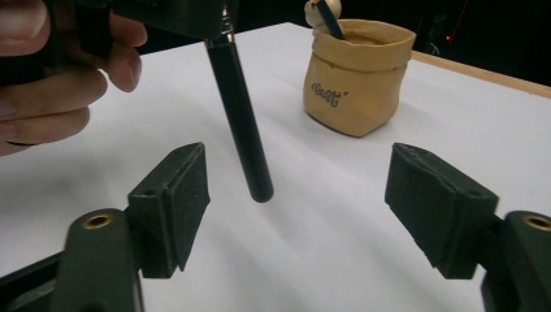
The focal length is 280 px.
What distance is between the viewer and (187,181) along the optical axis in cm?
8.1

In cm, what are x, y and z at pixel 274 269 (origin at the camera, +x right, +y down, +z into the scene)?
(0.0, 6.0, 14.7)

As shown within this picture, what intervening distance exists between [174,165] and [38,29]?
0.252ft

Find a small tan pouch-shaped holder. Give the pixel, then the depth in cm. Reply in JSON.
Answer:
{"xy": [354, 72], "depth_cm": 20.8}

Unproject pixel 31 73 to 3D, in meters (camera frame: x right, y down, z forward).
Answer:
(-0.122, -0.041, 0.140)

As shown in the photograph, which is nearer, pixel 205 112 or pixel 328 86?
pixel 328 86

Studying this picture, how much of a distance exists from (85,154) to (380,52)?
0.238 metres

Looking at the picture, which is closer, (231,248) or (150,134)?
(231,248)

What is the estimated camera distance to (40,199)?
18.7 cm

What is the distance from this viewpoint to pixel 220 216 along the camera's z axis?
175 mm

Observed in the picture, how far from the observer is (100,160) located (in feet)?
0.717

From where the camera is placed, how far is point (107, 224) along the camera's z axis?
0.206 ft

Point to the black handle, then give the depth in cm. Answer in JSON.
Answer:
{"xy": [239, 124], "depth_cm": 11.9}

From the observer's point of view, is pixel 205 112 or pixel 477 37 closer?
pixel 205 112

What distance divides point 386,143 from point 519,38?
149.2 cm

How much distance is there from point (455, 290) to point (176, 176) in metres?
0.144

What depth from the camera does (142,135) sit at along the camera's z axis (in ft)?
0.803

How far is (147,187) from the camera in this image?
70 mm

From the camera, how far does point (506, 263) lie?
0.201 ft
